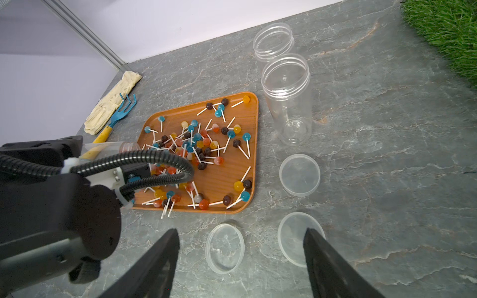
How far is the jar seen at column 285, row 73 to the orange tray seen at column 216, row 179? Tell me briefly.
Answer:
About 190 mm, straight-line.
how wide would u say the jar seen at column 285, row 73 is
Tell me briefly.
Answer:
Just about 50 mm.
Which object lies further away from the lens, the orange tray or the jar seen at column 285, row 73? Tell me briefly.
Answer:
The orange tray is deeper.
Please tell me how long the jar seen at column 285, row 73 is. Tell me briefly.
Answer:
I make the jar seen at column 285, row 73 about 130 mm.
